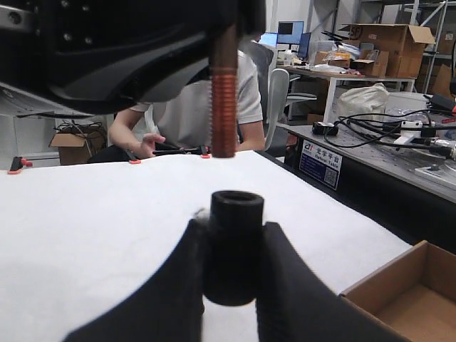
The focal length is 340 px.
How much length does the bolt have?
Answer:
0.039 meters
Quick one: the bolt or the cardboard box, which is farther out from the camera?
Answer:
the cardboard box
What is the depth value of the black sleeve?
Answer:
0.107 meters
